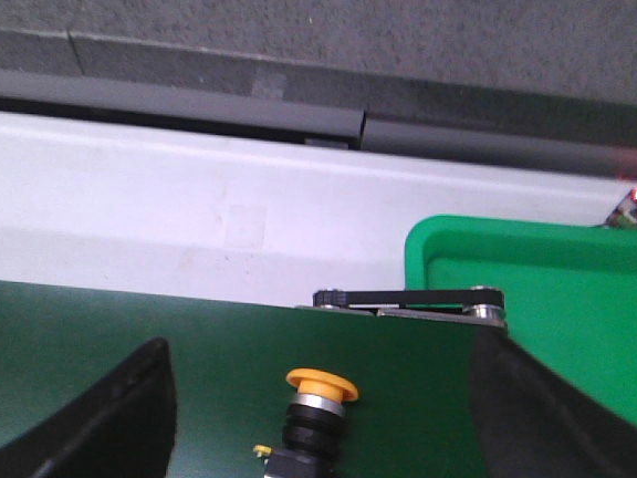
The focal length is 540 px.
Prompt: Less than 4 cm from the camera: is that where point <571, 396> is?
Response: No

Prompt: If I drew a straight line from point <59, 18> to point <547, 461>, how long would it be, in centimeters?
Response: Around 43.4 cm

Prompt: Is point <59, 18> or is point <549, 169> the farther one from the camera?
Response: Point <549, 169>

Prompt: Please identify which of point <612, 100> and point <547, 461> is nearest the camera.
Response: Point <547, 461>

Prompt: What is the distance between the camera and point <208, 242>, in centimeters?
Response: Around 41.7 cm

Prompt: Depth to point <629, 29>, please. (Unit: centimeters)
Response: Around 45.3 cm

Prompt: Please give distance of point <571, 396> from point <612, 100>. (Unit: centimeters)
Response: Around 38.8 cm

